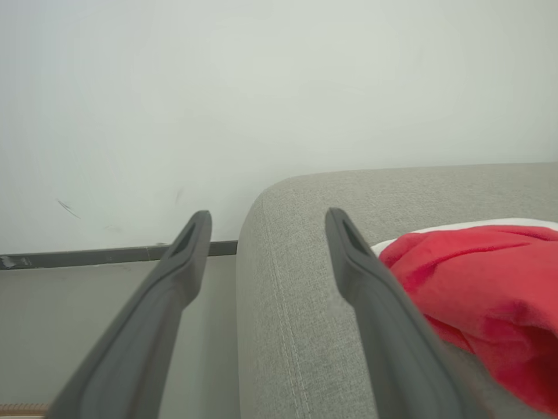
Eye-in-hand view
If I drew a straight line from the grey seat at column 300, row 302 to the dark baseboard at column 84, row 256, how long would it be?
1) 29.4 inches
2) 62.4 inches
1)
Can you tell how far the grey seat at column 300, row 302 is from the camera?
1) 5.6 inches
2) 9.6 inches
2)
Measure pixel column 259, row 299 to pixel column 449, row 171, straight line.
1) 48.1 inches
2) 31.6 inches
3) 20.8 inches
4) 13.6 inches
4)
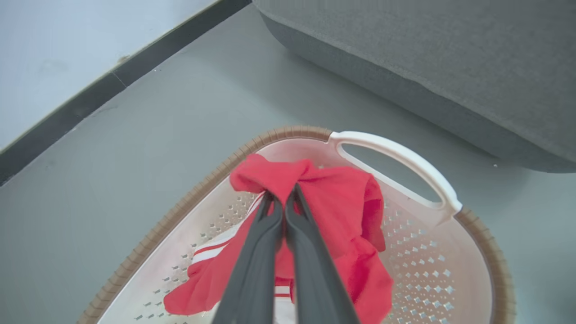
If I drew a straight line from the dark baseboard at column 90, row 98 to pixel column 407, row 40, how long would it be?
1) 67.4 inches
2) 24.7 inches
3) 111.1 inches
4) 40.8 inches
2)
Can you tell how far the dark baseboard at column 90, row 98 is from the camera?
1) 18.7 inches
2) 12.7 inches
1)
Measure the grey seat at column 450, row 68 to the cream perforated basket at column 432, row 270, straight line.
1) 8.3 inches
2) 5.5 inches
1)
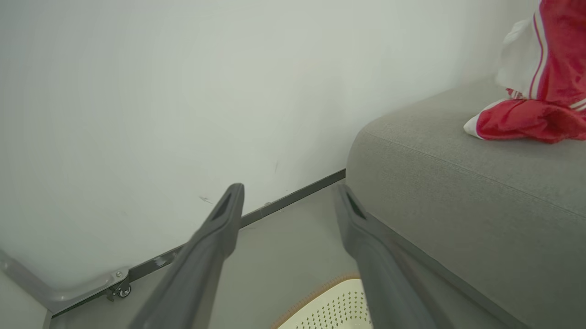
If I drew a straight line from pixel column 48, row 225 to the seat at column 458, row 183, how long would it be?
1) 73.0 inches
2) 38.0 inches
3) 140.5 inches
2)
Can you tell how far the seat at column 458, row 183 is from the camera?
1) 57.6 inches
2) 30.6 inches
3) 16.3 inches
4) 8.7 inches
3)
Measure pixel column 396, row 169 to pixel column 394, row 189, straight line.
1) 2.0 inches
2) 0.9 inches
1)
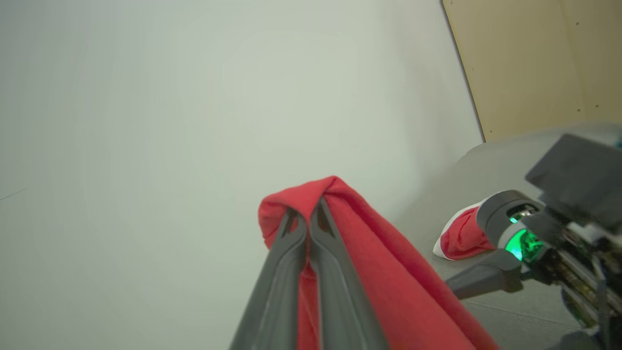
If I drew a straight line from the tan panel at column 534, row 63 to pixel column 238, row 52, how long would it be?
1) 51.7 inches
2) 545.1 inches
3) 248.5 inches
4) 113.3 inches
1)
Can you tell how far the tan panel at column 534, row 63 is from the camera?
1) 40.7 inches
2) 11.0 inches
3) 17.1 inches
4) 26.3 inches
1)
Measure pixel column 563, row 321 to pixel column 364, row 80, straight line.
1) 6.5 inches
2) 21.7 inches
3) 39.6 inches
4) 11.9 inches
3)
